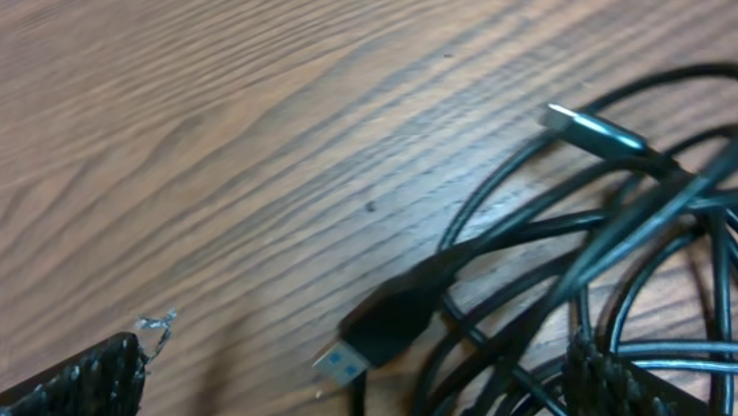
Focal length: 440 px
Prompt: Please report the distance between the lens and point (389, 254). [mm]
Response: 160 mm

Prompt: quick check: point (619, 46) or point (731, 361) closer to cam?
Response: point (731, 361)

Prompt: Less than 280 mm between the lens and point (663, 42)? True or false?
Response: true

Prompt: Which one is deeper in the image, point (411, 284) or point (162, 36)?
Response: point (162, 36)

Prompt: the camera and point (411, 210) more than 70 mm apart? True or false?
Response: true

